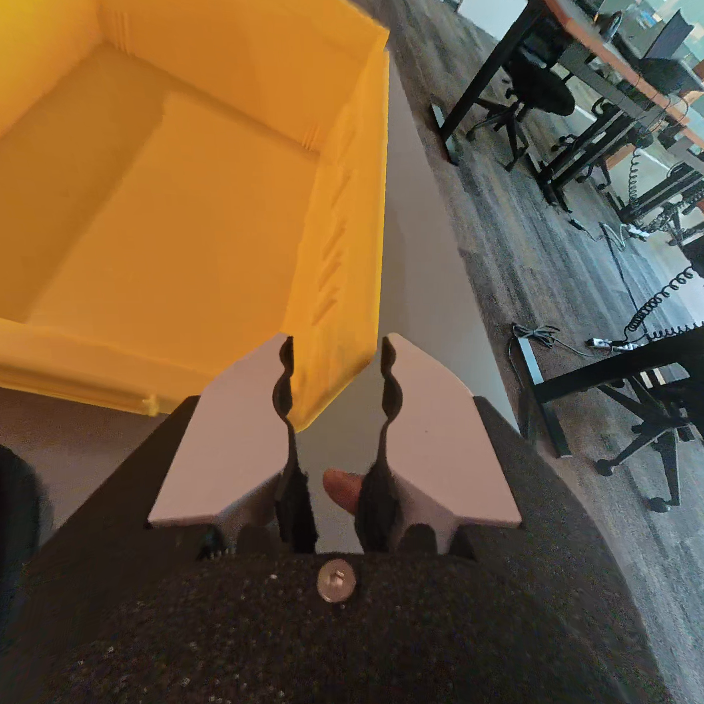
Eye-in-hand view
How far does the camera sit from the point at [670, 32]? Depth: 257.9 centimeters.
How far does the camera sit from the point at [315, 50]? Depth: 25.3 centimeters.
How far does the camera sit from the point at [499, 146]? Depth: 262.3 centimeters.
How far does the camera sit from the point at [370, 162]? Depth: 18.1 centimeters.
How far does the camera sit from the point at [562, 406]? Depth: 155.4 centimeters.
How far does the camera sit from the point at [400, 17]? Depth: 282.4 centimeters.
